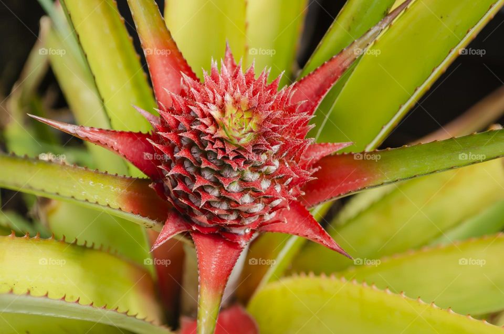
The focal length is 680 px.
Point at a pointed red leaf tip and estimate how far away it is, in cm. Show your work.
Position in the image: (116, 144)
Endpoints: (28, 114), (160, 162)
Size in pixels = √((160 - 28)² + (162 - 114)²) = 140 px
Real size ≈ 6.0 cm
Distance from the camera = focal length × real size / size in pixels = 680 × 6.0 / 140 = 29.1 cm
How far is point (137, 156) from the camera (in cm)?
29.2
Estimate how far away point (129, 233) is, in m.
0.407
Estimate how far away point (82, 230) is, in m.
0.409
